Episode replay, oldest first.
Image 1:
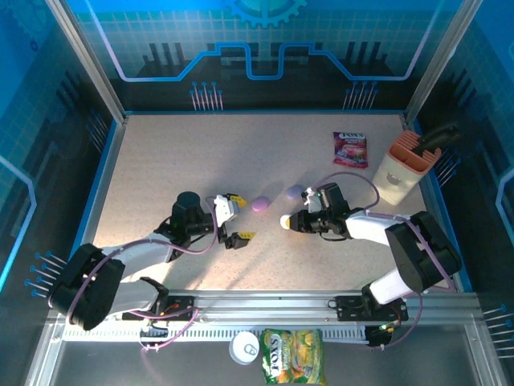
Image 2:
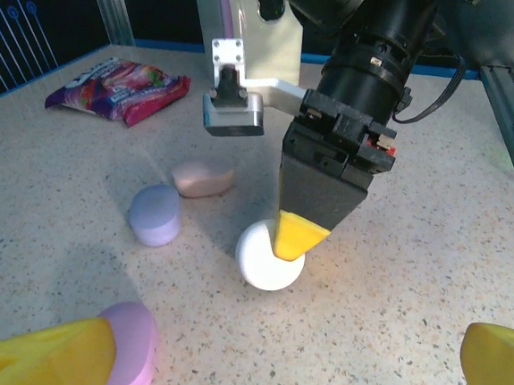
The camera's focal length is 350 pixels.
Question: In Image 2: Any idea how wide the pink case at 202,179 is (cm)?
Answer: That'd be about 3.8 cm.

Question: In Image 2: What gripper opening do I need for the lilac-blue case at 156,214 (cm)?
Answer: 4.2 cm wide.

